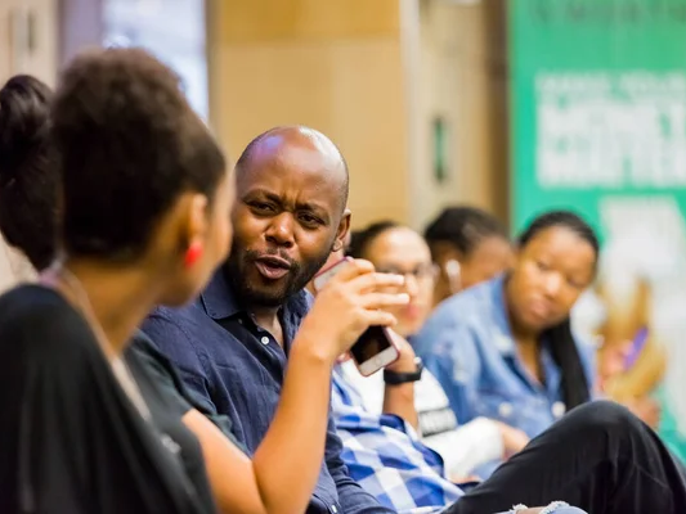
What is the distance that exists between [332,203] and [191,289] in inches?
42.0

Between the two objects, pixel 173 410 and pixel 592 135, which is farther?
pixel 592 135

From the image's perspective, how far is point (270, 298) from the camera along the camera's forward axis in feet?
10.1

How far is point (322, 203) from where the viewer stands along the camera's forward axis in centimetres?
314

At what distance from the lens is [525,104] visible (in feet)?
28.9

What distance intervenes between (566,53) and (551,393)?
3315 mm

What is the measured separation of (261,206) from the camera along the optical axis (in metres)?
3.11

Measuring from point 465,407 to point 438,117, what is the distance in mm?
3153

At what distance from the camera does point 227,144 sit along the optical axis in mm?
7496

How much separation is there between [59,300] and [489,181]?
25.7 feet

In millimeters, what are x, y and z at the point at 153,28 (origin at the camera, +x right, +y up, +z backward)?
(-622, 751, -7405)

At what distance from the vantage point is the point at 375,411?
4.34m

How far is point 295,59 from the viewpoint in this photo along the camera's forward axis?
25.0 ft

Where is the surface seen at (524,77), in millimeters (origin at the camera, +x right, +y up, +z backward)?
(710, 702, -8822)

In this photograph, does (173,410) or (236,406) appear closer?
(173,410)

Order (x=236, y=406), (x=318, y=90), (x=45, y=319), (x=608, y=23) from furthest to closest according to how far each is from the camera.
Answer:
1. (x=608, y=23)
2. (x=318, y=90)
3. (x=236, y=406)
4. (x=45, y=319)

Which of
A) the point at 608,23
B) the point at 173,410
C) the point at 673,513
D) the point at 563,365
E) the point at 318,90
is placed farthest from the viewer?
the point at 608,23

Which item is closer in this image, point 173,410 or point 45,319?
point 45,319

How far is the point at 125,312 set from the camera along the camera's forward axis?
2.08 m

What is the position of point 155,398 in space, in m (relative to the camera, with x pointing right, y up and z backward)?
(-0.19, -0.14, -2.25)

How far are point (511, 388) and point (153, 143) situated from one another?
3.71m

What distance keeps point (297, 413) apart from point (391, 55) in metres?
5.06

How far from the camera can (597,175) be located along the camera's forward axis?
28.5 feet
